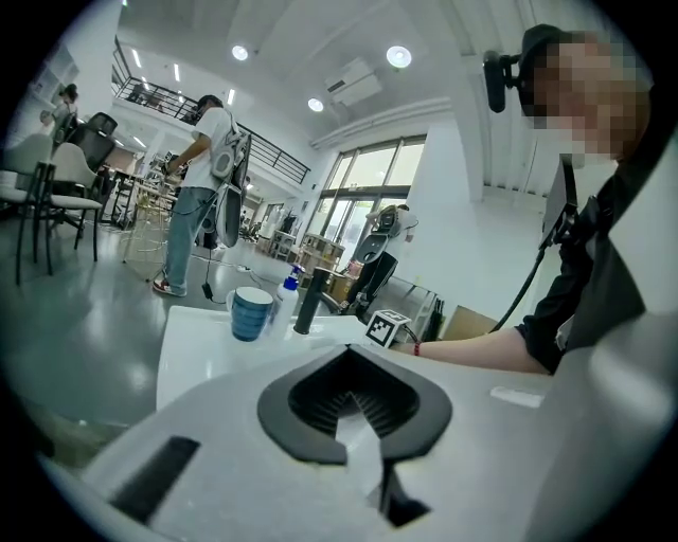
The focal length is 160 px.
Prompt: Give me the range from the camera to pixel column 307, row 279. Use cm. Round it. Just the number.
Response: 252

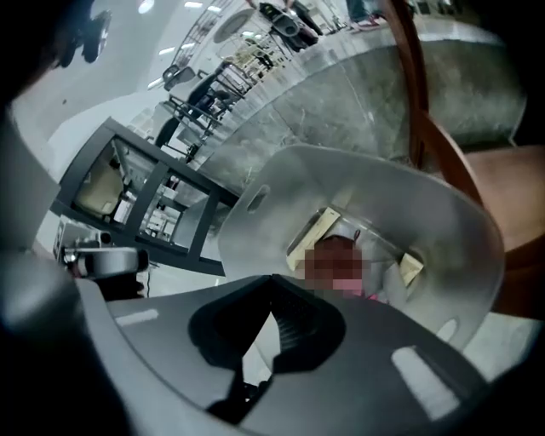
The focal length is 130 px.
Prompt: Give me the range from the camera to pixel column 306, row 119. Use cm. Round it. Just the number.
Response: 27

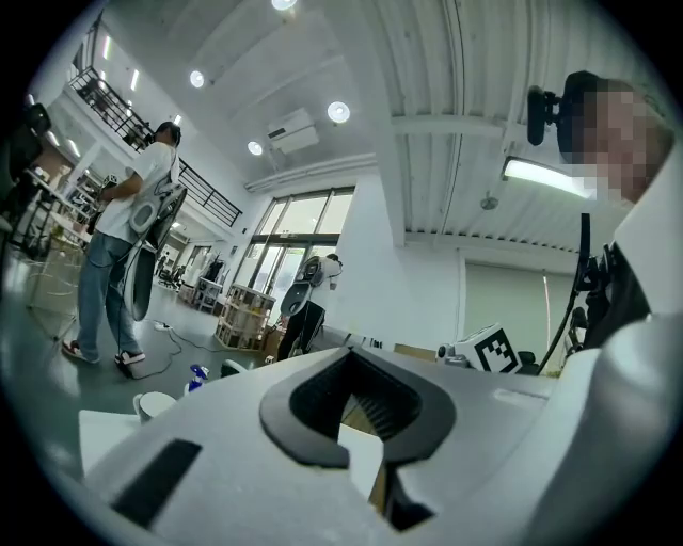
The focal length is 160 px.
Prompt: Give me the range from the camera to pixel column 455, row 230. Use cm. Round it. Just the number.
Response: 239

